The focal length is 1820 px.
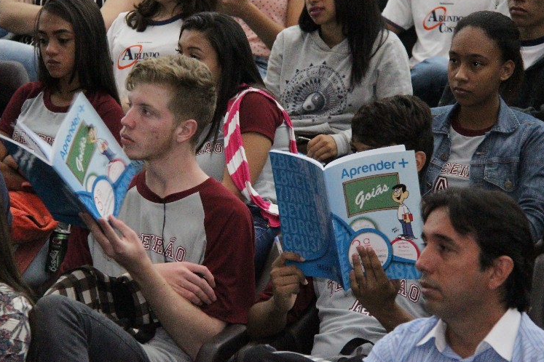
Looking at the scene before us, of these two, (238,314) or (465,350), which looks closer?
(465,350)

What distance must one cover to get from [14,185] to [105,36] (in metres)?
0.80

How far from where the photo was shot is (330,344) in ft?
17.9

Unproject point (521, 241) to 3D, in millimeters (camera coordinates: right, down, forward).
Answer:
(565, 138, 4121)

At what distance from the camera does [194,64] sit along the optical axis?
571cm

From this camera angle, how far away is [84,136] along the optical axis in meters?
4.98

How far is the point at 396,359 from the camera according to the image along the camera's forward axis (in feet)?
13.8

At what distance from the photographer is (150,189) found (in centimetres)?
557

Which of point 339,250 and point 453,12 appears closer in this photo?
point 339,250

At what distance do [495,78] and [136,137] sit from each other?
1637 mm

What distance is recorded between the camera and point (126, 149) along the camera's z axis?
17.9ft

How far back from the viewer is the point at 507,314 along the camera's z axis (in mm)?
4078

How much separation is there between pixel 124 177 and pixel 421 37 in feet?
14.6

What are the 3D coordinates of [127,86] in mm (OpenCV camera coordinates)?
(-456, -299, 5711)

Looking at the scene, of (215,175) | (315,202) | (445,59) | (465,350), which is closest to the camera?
(465,350)

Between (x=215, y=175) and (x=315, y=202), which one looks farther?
(x=215, y=175)

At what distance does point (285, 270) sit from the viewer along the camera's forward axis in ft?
17.2

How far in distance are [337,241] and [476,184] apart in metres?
1.58

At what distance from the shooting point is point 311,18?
805 cm

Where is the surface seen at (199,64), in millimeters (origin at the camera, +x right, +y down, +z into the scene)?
(-228, -369, 5731)

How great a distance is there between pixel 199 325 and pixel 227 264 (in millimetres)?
224

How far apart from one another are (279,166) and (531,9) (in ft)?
10.0

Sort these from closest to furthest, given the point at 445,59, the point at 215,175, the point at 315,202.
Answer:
the point at 315,202
the point at 215,175
the point at 445,59
